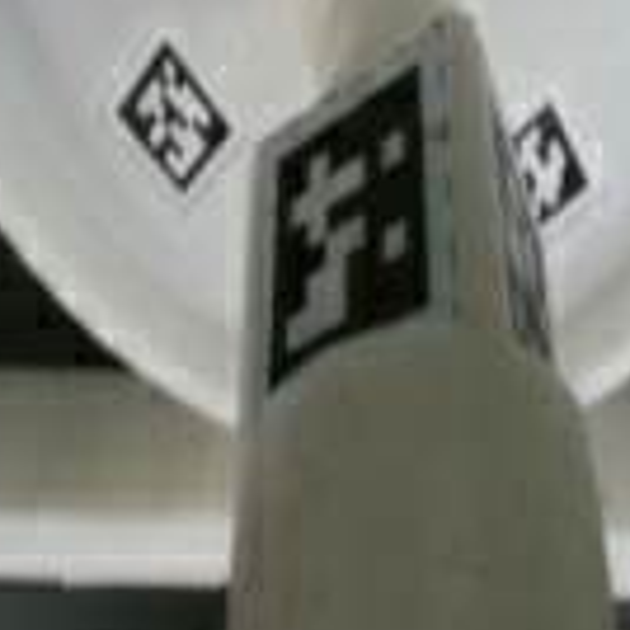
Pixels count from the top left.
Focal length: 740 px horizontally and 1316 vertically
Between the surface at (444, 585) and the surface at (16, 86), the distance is 15 cm.
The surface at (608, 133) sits 17 cm from the camera.
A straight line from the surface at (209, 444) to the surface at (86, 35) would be 8 cm long.
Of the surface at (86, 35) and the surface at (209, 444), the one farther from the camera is the surface at (209, 444).
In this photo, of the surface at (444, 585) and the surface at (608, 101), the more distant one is the surface at (608, 101).
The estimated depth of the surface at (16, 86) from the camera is 18 cm.
